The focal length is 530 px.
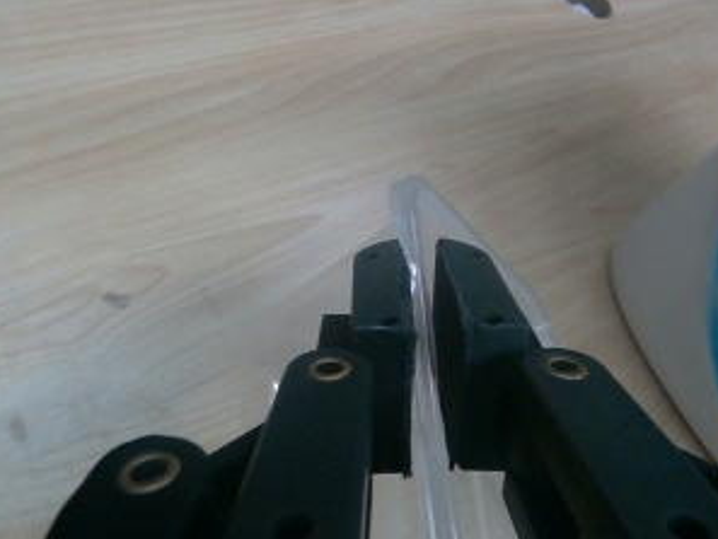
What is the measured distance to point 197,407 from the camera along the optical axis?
0.188 metres

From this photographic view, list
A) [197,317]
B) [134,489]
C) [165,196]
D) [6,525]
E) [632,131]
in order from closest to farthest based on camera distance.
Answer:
[134,489] → [6,525] → [197,317] → [165,196] → [632,131]

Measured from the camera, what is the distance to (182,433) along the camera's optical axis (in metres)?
0.182

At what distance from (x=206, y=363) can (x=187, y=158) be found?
96 millimetres

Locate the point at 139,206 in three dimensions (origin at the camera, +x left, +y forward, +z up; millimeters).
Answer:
(91, 218, 26)

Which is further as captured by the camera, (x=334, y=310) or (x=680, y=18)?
(x=680, y=18)

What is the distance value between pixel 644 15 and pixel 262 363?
0.440m

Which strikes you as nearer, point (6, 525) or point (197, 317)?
point (6, 525)

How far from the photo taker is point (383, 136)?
27.8 centimetres

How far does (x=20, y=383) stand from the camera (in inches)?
6.89

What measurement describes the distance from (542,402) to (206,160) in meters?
0.206

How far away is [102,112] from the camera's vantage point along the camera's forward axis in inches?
9.26

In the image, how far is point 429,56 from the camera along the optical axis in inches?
12.72

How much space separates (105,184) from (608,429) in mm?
214

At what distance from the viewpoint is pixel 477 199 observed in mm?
276

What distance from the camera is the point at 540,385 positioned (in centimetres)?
7.0

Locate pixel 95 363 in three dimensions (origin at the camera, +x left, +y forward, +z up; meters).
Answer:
(0.092, 0.185, -0.033)

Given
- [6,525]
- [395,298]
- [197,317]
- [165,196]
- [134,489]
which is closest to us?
[134,489]

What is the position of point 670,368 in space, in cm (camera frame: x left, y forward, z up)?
(-14.4, 23.9, -4.6)

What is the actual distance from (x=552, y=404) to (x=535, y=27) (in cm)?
37.9

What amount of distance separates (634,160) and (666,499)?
333 millimetres

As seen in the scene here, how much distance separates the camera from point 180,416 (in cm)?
18.4
